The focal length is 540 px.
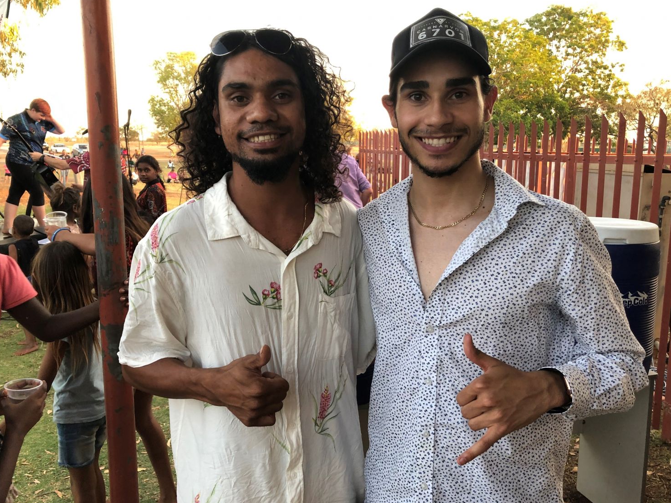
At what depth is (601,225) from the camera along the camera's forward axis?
8.68ft

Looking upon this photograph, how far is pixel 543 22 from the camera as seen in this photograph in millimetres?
25674

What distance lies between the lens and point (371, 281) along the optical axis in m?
1.79

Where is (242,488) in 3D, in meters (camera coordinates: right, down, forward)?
(-0.27, 0.70, 1.59)

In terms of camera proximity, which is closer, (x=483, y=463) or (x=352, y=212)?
(x=483, y=463)

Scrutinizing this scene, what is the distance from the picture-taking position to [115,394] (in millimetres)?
2049

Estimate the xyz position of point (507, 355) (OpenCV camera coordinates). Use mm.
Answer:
(503, 304, 1562)

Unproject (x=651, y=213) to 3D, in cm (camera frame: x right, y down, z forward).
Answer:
(284, -34, 476)

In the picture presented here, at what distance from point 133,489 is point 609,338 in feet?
6.13

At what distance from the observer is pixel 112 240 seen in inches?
78.1

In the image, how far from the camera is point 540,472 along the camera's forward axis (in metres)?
1.59

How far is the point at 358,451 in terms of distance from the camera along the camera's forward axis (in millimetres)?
1826

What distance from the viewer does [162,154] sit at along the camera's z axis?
1044 inches

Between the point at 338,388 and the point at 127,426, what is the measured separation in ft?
3.02

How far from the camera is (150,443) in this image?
3.30m

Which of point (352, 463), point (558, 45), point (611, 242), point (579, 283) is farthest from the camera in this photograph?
point (558, 45)

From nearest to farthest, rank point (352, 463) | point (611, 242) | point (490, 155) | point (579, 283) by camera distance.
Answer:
point (579, 283)
point (352, 463)
point (611, 242)
point (490, 155)

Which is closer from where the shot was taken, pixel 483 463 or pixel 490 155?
pixel 483 463

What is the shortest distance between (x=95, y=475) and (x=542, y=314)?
268cm

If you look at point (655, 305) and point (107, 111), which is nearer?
point (107, 111)

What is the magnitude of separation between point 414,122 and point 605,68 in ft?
90.0

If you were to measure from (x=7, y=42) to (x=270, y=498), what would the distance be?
1513cm

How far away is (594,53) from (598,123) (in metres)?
3.98
